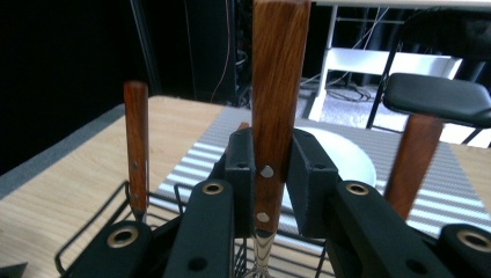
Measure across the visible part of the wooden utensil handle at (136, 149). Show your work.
Real size ≈ 1.4 cm
Edges: (127, 149), (147, 149)
Size in the image = 147 − 127 = 20 px
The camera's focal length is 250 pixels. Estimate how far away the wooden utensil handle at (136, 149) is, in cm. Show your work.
Distance = focal length × real size / size in the image = 250 × 1.4 / 20 = 17.5 cm
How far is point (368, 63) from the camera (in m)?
1.677
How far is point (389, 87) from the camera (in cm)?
107.6
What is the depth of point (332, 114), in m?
1.759
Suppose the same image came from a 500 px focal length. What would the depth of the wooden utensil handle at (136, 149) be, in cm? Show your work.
Distance = focal length × real size / size in the image = 500 × 1.4 / 20 = 35.0 cm
